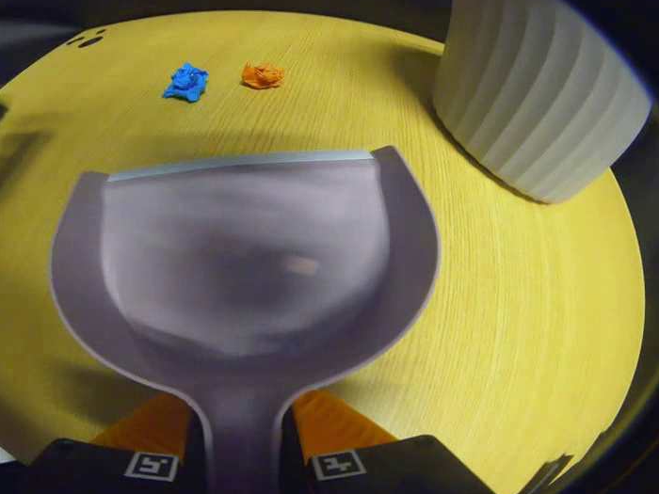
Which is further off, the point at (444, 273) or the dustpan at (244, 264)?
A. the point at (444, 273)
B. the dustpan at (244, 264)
A. the point at (444, 273)

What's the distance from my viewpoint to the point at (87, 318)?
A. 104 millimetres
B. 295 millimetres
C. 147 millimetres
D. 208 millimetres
A. 104 millimetres

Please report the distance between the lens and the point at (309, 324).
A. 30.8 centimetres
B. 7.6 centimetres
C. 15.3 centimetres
C. 15.3 centimetres

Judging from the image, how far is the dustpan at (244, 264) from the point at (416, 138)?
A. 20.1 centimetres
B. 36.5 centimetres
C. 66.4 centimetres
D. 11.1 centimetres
A. 20.1 centimetres

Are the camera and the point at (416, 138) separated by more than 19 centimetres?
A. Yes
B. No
A. Yes

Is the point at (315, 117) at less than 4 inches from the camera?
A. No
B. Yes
A. No

